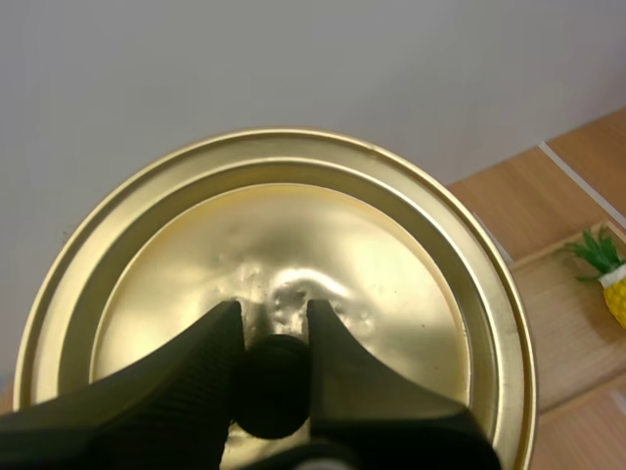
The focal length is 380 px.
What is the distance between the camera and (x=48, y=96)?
0.772 ft

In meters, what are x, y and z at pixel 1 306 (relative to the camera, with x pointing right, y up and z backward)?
(-0.318, -0.073, -0.376)

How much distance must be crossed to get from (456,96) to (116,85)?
1.065ft

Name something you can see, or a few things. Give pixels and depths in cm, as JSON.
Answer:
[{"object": "round golden lid", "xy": [294, 225], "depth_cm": 15.3}]

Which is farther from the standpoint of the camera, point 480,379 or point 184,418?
point 480,379

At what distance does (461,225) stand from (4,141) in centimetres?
28.5

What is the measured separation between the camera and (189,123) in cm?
29.5

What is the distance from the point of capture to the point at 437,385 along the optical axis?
0.462 ft

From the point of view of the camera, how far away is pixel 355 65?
316 mm

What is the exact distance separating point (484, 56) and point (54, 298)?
1.323 feet

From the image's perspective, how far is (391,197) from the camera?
15.1 cm

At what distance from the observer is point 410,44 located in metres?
0.323

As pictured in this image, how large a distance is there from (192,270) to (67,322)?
4.6 cm

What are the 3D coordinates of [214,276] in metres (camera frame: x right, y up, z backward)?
(-0.041, -0.017, -0.148)

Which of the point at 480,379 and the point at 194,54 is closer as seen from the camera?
the point at 480,379

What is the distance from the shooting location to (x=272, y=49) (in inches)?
10.79

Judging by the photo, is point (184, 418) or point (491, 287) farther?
point (491, 287)

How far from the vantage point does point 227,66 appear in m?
0.269
